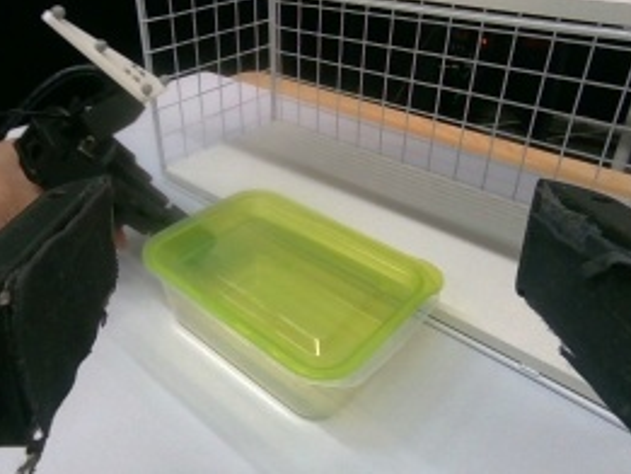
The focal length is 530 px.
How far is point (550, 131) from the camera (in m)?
0.54
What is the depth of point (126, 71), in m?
0.33
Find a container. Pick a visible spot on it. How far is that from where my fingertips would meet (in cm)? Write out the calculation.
Where the fingertips would meet: at (306, 214), depth ≈ 11.2 cm
Container: at (296, 293), depth ≈ 32.0 cm
Forward = object depth − fingertip depth = 32.0 − 11.2 = 20.8 cm
Right of the fingertips ≈ 1.0 cm
Down from the fingertips ≈ 6.1 cm
Total distance = √(forward² + right² + down²) = √(20.8² + 1.0² + 6.1²) = 21.7 cm
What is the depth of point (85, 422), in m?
0.27
